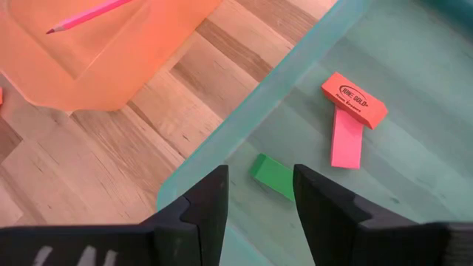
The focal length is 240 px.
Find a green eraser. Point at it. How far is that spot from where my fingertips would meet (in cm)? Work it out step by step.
Where the fingertips would meet: at (264, 174), depth ≈ 10.9 cm
Green eraser: at (273, 176), depth ≈ 18.7 cm
Forward = object depth - fingertip depth = 18.7 - 10.9 = 7.8 cm
Right of the fingertips ≈ 1.5 cm
Down from the fingertips ≈ 1.5 cm
Total distance = sqrt(forward^2 + right^2 + down^2) = sqrt(7.8^2 + 1.5^2 + 1.5^2) = 8.1 cm
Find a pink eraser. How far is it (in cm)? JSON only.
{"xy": [346, 139], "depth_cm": 18.4}
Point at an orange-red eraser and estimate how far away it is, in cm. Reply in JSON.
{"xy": [353, 99], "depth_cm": 18.2}
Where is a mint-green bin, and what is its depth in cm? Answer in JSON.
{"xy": [414, 88], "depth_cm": 19.1}
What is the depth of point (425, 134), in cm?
18.7
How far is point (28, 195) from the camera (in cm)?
21.3
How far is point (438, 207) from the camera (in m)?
0.181
